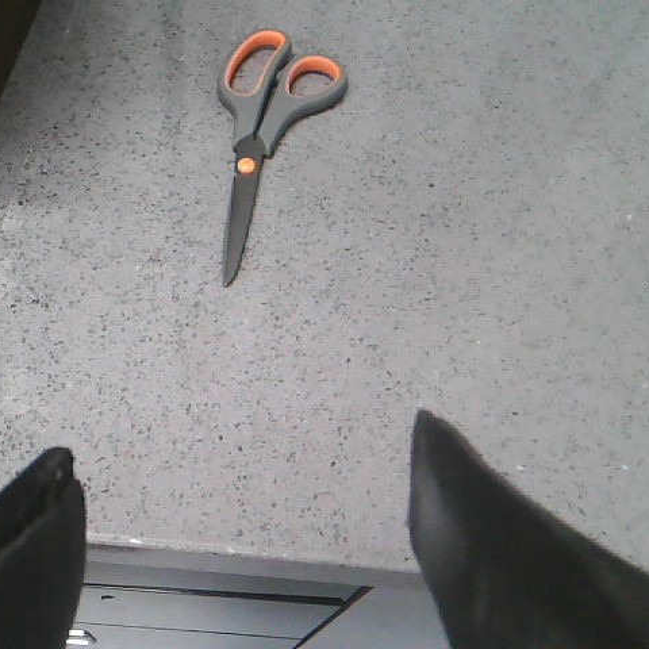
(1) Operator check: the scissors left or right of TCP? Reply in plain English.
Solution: Right, judging by the image.
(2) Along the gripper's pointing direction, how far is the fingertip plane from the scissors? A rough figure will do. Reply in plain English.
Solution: The scissors: 13 in.
